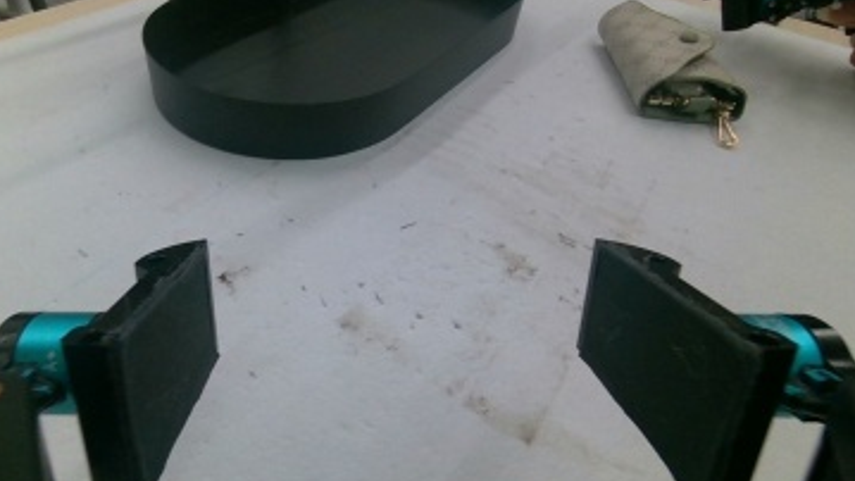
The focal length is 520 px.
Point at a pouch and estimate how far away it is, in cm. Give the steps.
Pixel: (684, 91)
Opposite edges: (604, 42), (744, 107)
Span in pixels = sqrt((744 - 604)^2 + (107 - 42)^2) = 154 px
True span ≈ 9.7 cm
Depth = focal length * true span / span in pixels = 520 * 9.7 / 154 = 32.8 cm
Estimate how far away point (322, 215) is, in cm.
22.5
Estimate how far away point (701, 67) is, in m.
0.30
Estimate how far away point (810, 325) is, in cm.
7.7
